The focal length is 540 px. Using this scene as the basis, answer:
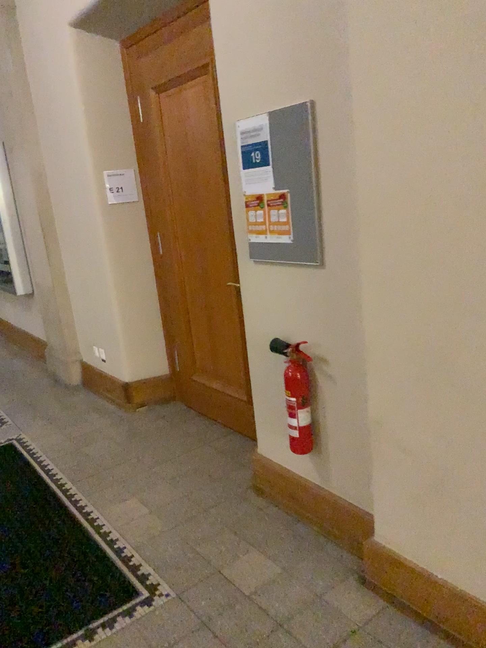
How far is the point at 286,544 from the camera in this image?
235 cm

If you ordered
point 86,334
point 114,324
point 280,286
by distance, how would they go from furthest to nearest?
point 86,334
point 114,324
point 280,286

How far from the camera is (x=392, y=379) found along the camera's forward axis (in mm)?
1803

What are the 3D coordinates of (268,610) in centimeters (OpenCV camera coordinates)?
(10, 109, 200)

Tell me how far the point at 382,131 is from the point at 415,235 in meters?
0.32

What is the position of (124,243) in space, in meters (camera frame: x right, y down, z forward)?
(-0.84, -0.53, 3.82)

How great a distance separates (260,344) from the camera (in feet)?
8.30

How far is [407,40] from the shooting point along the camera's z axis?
1458 mm

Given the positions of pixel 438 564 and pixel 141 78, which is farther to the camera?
pixel 141 78

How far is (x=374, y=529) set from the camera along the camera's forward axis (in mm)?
2092

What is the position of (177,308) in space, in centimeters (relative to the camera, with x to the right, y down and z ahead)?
(-46, -6, 383)

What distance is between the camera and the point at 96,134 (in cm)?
358

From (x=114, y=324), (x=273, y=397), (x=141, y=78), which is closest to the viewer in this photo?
(x=273, y=397)

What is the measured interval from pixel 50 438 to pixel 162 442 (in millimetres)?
831

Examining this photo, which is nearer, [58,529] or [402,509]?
[402,509]

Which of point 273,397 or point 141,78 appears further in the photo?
point 141,78

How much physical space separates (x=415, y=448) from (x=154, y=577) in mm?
1228

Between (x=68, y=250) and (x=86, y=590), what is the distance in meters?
2.89

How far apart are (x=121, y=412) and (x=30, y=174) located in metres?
2.27

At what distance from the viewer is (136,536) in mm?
2500

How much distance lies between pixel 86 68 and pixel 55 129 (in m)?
0.69

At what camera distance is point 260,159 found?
221cm

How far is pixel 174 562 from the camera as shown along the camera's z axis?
230 centimetres
